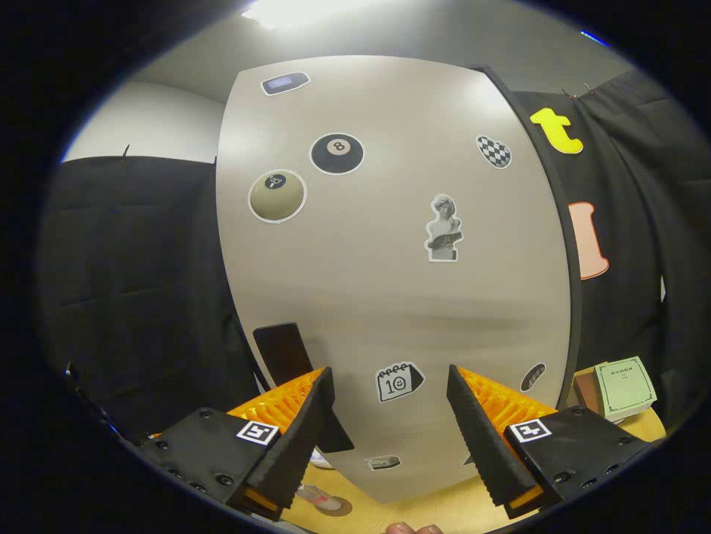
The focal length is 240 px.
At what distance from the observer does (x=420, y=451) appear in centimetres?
14.9

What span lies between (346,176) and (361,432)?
215 mm

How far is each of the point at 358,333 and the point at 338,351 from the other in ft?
0.064

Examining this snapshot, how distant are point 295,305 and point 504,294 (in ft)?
0.523

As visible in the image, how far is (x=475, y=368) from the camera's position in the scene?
159 mm

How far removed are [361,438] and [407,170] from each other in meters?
0.238

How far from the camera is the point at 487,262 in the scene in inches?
6.40

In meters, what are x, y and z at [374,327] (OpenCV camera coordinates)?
(0.012, 0.044, 0.149)

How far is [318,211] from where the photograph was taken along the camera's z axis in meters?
0.146

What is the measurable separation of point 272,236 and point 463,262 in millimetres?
133

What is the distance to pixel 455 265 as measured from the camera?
158mm

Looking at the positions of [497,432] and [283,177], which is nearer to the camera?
[497,432]

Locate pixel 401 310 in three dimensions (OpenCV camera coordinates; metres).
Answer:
(0.030, 0.032, 0.152)

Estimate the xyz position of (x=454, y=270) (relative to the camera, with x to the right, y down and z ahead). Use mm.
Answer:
(70, 3, 158)

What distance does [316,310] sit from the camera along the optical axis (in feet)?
0.472

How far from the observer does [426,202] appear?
0.513ft

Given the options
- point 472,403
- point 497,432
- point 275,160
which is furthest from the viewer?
point 275,160

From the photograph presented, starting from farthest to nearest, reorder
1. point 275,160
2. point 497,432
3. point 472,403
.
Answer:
1. point 275,160
2. point 472,403
3. point 497,432

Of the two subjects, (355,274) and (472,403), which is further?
(355,274)

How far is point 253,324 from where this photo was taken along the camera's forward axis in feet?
0.454

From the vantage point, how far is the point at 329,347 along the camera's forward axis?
14.4 centimetres

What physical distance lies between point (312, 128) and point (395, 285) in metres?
0.142
